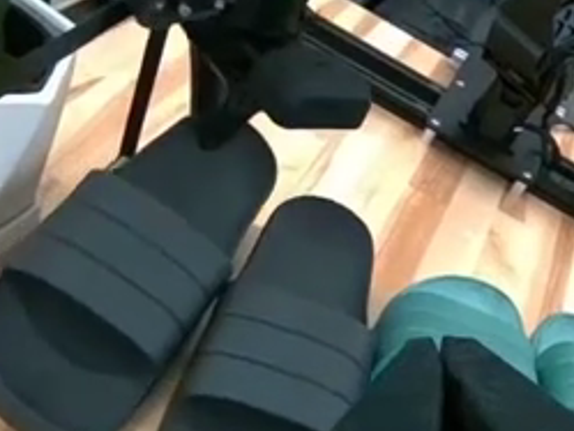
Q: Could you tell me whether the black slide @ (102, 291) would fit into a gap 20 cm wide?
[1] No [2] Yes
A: 2
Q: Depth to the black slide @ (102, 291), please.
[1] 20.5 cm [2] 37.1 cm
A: 2
